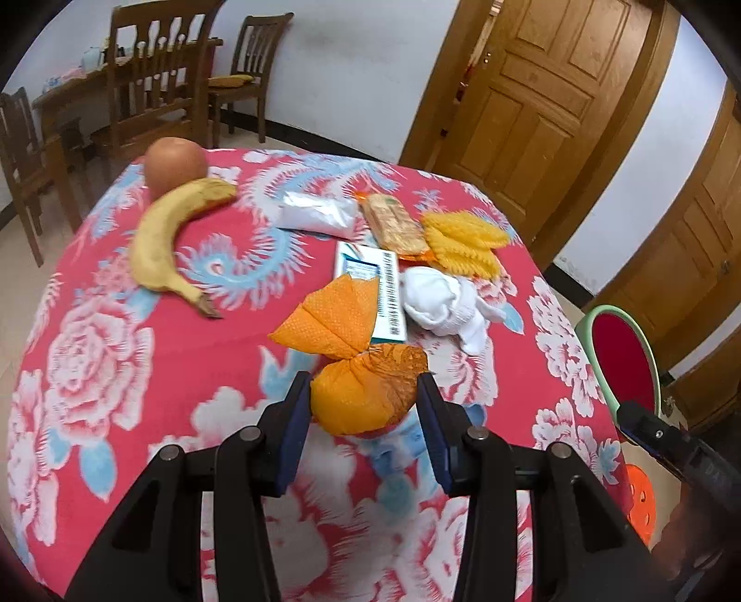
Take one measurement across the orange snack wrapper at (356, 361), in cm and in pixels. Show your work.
Real size ≈ 6.5 cm
Edge pixels: (315, 291), (393, 425)
Size in pixels = √((393 - 315)² + (425 - 291)²) = 155 px
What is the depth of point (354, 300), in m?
0.12
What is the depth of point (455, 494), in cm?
6.5
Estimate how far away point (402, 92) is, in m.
1.11
